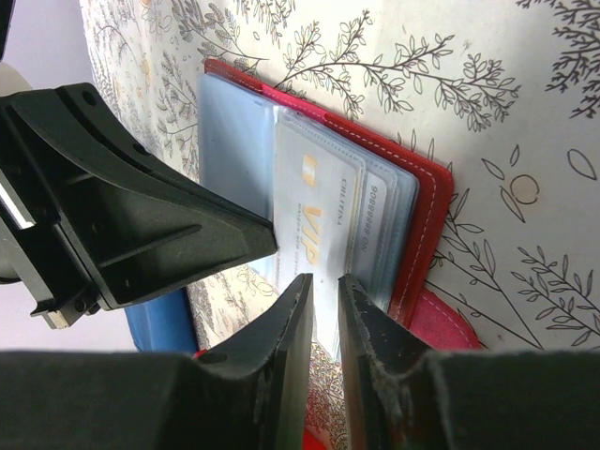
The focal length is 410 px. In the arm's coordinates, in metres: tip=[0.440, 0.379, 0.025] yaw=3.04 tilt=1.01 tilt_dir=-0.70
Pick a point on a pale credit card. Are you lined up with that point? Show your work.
Pale credit card: at (316, 175)
Where the gripper would land, going straight down: (360, 266)
Gap right in the image ≈ -0.014 m
Gap up in the image ≈ 0.035 m
Image right, in the arm's axes = (cos(yaw), sin(yaw)) = (cos(3.04), sin(3.04)) = (-0.995, 0.101)
Image up, in the arm's axes = (-sin(yaw), cos(yaw)) = (-0.101, -0.995)
Move = gap right × image right + gap up × image up = -0.014 × (-0.995, 0.101) + 0.035 × (-0.101, -0.995) = (0.010, -0.036) m
Target = tip + move = (0.440, 0.379) + (0.010, -0.036) = (0.450, 0.343) m
Distance to move = √(0.010² + (-0.036)²) = 0.037 m
Lined up (within 0.02 m)? 0.037 ≥ 0.02, so no
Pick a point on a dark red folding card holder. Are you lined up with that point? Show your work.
Dark red folding card holder: at (435, 178)
Where the gripper would land, going straight down: (360, 266)
Gap right in the image ≈ 0.033 m
Gap up in the image ≈ 0.042 m
Image right, in the arm's axes = (cos(yaw), sin(yaw)) = (cos(3.04), sin(3.04)) = (-0.995, 0.101)
Image up, in the arm's axes = (-sin(yaw), cos(yaw)) = (-0.101, -0.995)
Move = gap right × image right + gap up × image up = 0.033 × (-0.995, 0.101) + 0.042 × (-0.101, -0.995) = (-0.037, -0.038) m
Target = tip + move = (0.440, 0.379) + (-0.037, -0.038) = (0.403, 0.341) m
Distance to move = √((-0.037)² + (-0.038)²) = 0.053 m
Lined up (within 0.02 m)? 0.053 ≥ 0.02, so no
